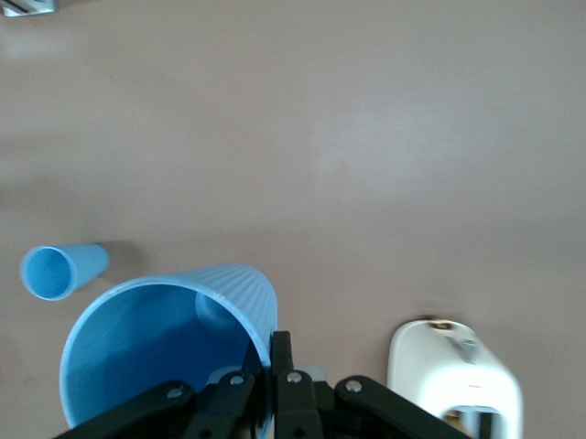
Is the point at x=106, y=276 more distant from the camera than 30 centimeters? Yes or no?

Yes.

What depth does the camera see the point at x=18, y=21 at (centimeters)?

The point at x=18, y=21 sits about 59.2 centimeters away.

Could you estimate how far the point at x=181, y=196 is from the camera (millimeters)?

It's 608 millimeters away.

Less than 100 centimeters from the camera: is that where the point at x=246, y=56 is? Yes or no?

Yes.

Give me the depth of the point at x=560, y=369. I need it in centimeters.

Estimated at 59.5 centimeters.

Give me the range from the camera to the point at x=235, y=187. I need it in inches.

I'd say 23.6 inches.

